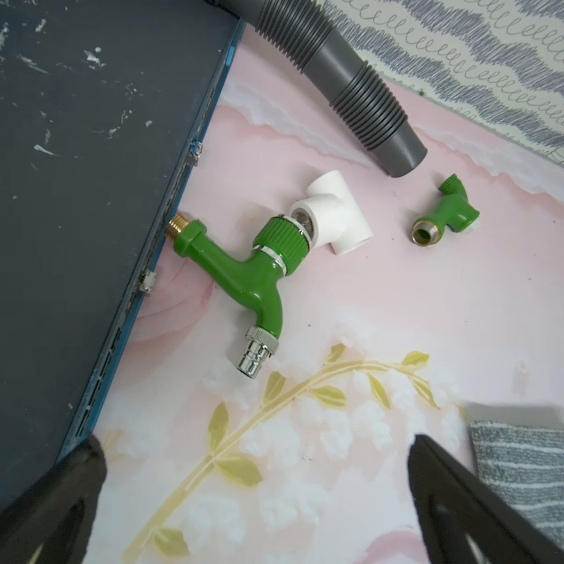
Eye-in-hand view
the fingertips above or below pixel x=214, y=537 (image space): above
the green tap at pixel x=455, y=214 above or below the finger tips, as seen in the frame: above
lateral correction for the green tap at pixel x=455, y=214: right
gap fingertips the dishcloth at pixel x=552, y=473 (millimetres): 292
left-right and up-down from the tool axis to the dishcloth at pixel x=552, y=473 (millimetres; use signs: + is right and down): 231, 153
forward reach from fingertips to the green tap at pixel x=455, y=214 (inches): 9.8
